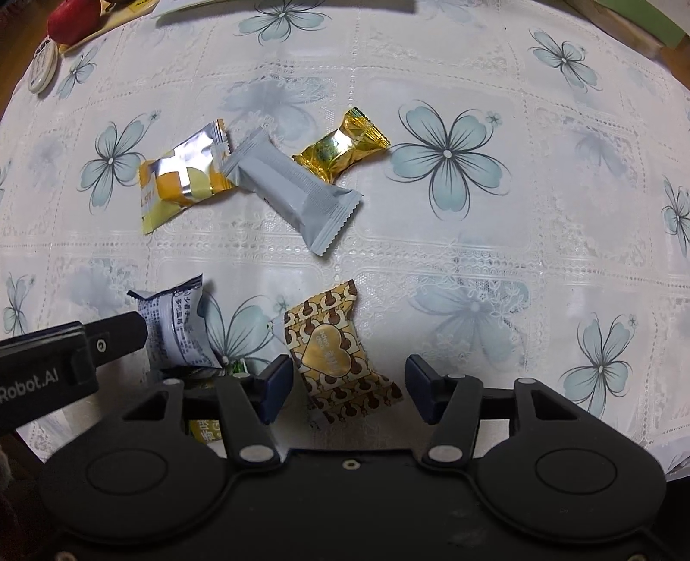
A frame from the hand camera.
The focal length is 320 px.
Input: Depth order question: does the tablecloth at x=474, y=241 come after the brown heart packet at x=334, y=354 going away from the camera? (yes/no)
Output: Yes
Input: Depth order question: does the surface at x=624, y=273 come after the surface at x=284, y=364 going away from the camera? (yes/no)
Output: Yes
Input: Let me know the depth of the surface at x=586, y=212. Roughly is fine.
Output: 18 cm
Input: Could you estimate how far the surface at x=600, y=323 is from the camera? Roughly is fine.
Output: 17 cm
